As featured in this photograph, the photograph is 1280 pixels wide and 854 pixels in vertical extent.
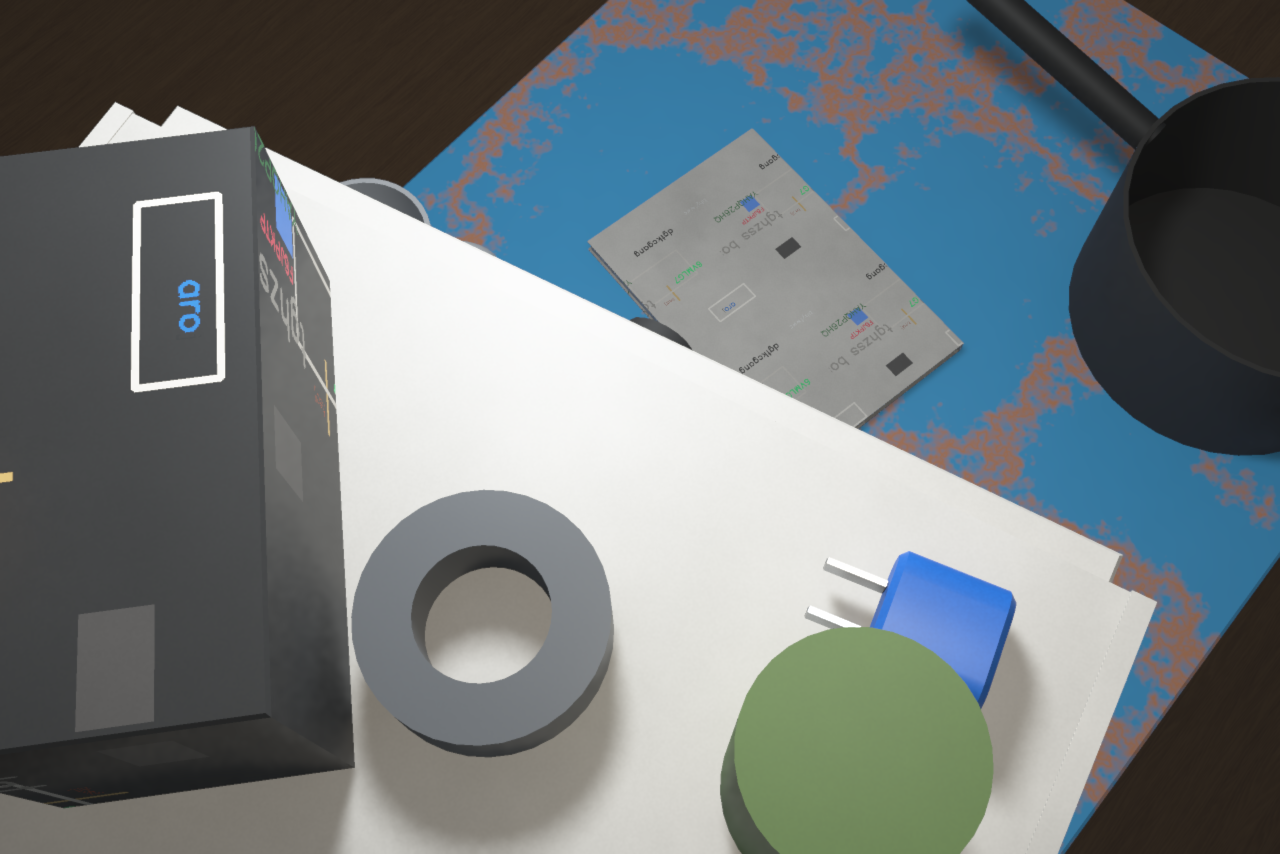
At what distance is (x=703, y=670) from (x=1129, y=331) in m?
0.54

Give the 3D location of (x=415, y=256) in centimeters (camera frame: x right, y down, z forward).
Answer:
(-6.1, -4.6, 35.0)

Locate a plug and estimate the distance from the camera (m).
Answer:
[937,614], 0.292 m

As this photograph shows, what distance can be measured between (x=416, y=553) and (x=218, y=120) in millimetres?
1643

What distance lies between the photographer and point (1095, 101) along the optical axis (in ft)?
2.51

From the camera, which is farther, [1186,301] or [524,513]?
[1186,301]

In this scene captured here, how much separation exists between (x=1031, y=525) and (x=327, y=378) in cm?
18.2

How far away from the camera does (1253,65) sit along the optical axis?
180.1 centimetres

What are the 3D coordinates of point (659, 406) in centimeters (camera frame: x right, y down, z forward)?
(0.5, -0.5, 33.3)

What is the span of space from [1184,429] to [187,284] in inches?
26.51

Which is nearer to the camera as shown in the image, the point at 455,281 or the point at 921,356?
the point at 455,281

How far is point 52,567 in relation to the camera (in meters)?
0.24

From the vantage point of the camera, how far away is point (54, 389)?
0.846ft

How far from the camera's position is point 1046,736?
300 millimetres

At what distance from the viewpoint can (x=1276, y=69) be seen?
70.79 inches

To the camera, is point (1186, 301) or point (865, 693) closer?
point (865, 693)

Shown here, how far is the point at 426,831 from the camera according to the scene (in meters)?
0.29

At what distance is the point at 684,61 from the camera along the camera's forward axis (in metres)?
0.92
